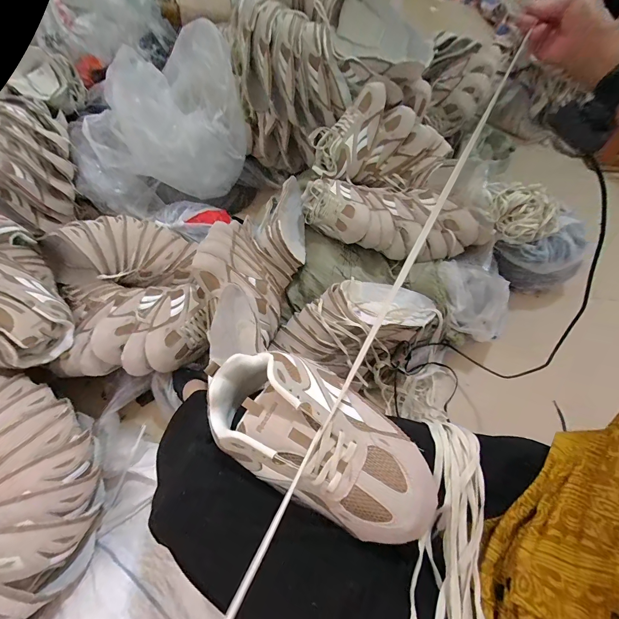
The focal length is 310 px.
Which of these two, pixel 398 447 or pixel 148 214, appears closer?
pixel 398 447

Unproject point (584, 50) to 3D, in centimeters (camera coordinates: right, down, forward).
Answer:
(41.4, -38.9, 45.9)

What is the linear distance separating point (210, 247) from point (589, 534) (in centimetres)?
70.3

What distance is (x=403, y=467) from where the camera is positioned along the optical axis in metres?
0.303

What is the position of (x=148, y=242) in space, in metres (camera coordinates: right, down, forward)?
(-0.399, -0.165, 0.781)

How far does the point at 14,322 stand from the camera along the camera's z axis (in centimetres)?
55.4

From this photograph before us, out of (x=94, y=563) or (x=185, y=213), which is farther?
(x=185, y=213)

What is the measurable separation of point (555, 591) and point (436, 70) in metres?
1.336

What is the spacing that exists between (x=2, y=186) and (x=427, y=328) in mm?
1172

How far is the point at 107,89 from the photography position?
2.884ft

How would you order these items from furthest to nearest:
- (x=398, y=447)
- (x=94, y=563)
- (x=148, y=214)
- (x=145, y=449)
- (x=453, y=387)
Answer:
(x=148, y=214), (x=453, y=387), (x=145, y=449), (x=94, y=563), (x=398, y=447)

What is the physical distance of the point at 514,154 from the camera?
3.728 feet

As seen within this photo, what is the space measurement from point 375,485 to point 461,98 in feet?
3.629

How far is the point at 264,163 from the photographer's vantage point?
3.444 ft

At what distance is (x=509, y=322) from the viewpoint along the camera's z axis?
82.9 cm

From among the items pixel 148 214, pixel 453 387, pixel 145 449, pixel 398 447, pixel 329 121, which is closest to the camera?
pixel 398 447

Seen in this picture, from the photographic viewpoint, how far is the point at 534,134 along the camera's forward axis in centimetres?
123.7

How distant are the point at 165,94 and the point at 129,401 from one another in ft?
2.655

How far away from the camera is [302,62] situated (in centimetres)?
76.4

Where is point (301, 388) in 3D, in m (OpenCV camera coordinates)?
(-0.008, 0.085, 0.332)

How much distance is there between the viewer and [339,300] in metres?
0.668

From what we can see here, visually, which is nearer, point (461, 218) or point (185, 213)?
point (461, 218)

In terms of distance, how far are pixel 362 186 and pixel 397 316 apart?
1.198 feet
